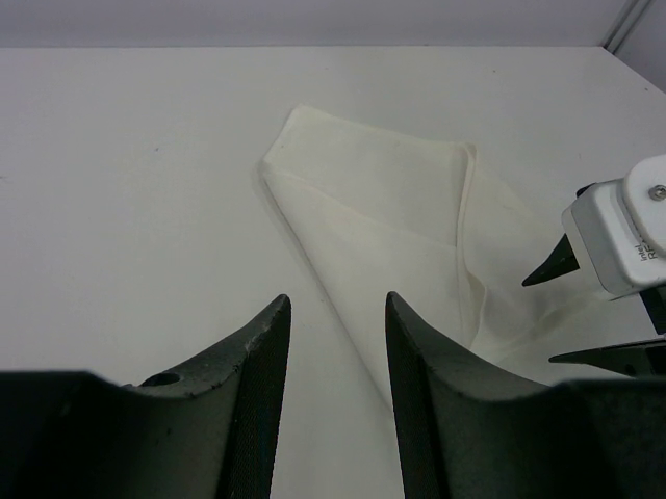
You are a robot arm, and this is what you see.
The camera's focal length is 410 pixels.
What's the camera depth reading for the spot at pixel x=353, y=173?
Approx. 412 mm.
How much deeper does the spot at pixel x=175, y=143 sit in the image than the spot at pixel x=425, y=343?
Approx. 303 mm.
Is the spot at pixel x=321, y=173 more than 700 mm from where the picture was taken?
No.
I want to know how far the spot at pixel x=321, y=173 is from the spot at pixel x=533, y=164.
Approx. 253 mm.
Depth to the spot at pixel x=73, y=111, please.
Approx. 410 mm.
What's the range from the camera to the spot at pixel x=47, y=62?
Approx. 454 mm.
Camera distance of the spot at pixel x=533, y=164?
Approx. 471 mm.
